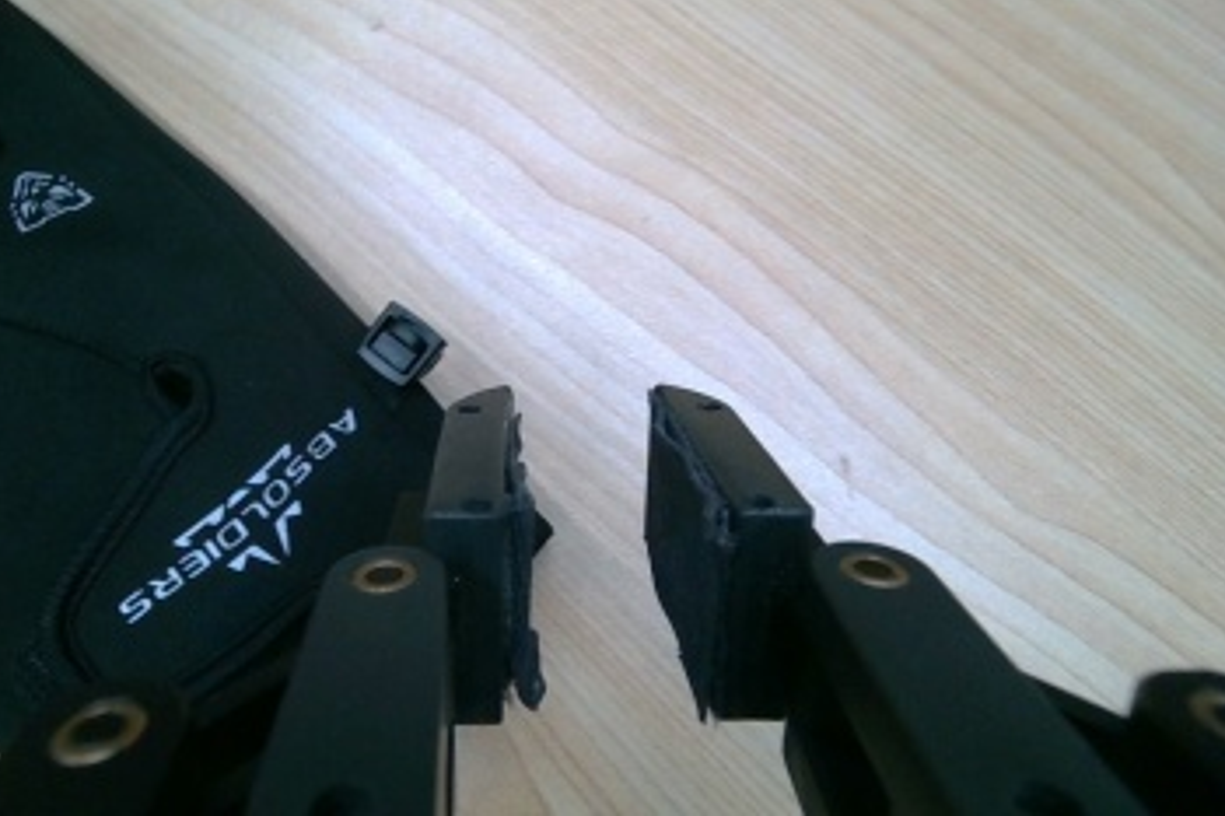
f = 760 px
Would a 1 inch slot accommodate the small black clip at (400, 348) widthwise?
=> yes
